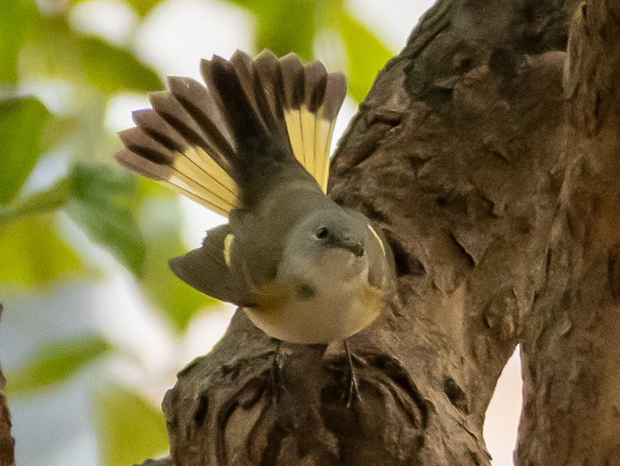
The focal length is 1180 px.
(1) Compared to 4.8in, is the bird at (266,195) wider? Return a boolean.
Solution: False
(2) In this picture, how far from the camera is the bird at (266,195)?
Solution: 14.3in
